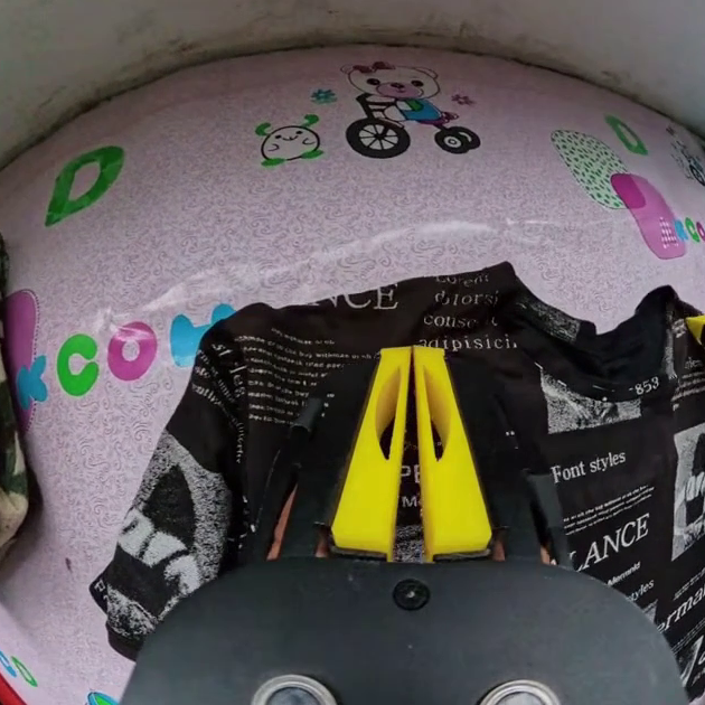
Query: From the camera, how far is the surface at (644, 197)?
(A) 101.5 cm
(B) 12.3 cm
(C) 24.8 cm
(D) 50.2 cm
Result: (C) 24.8 cm
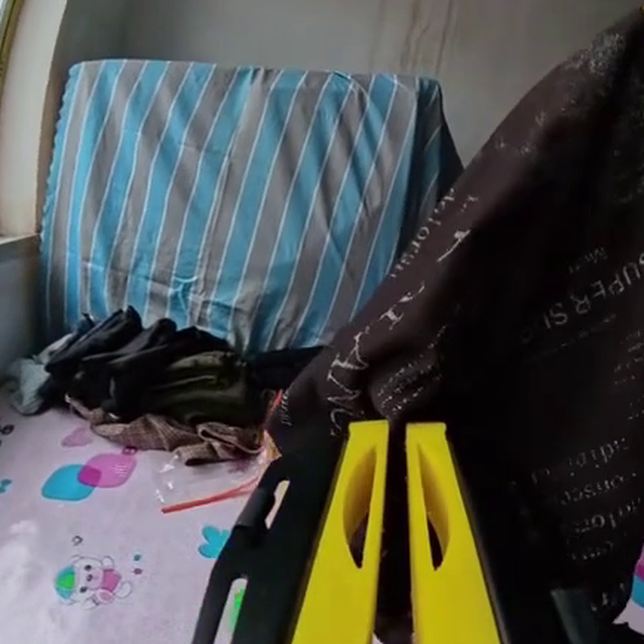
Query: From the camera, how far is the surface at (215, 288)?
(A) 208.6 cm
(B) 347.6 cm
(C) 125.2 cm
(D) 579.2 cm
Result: (C) 125.2 cm
